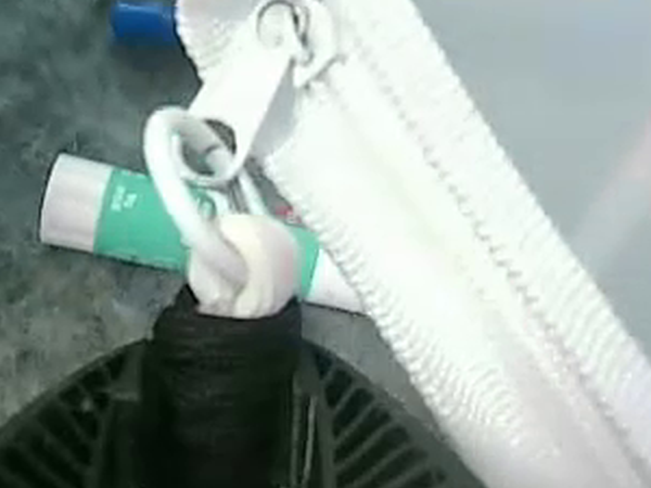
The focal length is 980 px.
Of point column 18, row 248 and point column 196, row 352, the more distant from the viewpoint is point column 18, row 248.
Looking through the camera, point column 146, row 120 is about 23.2 cm away.
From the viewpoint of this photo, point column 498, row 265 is 12.5 cm away.
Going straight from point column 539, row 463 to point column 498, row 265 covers 2.6 cm.
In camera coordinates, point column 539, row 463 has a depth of 12.7 cm.
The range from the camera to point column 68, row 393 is 11.9 cm.
